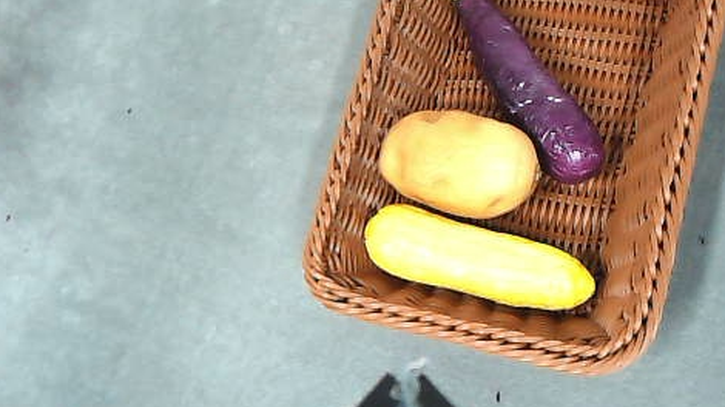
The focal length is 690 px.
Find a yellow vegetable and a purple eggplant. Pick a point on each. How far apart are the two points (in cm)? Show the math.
Yellow vegetable: at (417, 244), depth ≈ 38.6 cm
Purple eggplant: at (536, 102), depth ≈ 39.0 cm
Gap across the image ≈ 10.4 cm
Depth gap = 39.0 - 38.6 = 0.4 cm
Total distance = √(gap across the image² + depth gap²) = √(10.4² + 0.4²) = 10.4 cm
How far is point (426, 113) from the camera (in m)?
0.392
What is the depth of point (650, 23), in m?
0.434
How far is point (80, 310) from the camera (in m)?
0.489
